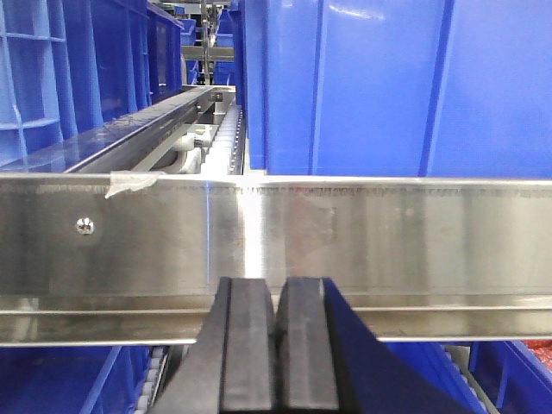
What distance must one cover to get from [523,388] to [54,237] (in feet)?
2.852

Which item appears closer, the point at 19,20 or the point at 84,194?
the point at 84,194

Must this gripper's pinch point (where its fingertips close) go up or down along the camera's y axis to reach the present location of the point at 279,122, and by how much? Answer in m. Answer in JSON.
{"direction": "up", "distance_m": 0.072}

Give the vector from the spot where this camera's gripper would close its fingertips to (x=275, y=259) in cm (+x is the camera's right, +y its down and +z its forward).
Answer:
(0.0, 0.7, 11.5)

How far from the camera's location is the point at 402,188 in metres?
0.231

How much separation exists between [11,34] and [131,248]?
0.507 ft

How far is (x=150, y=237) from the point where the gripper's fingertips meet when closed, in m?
0.122

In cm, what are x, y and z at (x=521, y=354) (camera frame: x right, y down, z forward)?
(45.4, 30.0, 79.0)

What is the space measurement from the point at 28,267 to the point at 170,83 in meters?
0.787

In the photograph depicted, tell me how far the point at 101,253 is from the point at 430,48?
0.211 m

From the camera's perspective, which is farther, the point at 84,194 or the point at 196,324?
the point at 196,324

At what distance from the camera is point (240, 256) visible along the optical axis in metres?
0.232

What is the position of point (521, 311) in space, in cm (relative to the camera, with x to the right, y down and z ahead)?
(15.7, 7.6, 27.4)

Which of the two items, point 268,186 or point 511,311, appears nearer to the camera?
point 268,186

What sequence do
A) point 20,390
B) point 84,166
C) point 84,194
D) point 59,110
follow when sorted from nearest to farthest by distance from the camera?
point 84,194 → point 84,166 → point 59,110 → point 20,390

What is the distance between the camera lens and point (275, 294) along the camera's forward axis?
0.829ft

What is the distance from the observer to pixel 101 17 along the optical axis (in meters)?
0.413

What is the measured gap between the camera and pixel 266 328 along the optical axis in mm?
90

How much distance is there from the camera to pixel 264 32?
0.246 m

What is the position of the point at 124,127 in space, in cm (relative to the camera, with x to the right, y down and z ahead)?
(-13.5, -5.9, 38.2)

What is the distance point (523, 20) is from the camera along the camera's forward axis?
0.233 metres

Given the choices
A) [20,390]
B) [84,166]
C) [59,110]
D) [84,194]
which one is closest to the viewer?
[84,194]

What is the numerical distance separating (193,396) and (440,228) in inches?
7.85

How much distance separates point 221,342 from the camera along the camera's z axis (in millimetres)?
82

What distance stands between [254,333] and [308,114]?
0.181 metres

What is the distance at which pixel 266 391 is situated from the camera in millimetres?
71

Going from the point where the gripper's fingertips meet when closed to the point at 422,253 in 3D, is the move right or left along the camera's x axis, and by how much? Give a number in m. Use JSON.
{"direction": "right", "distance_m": 0.083}
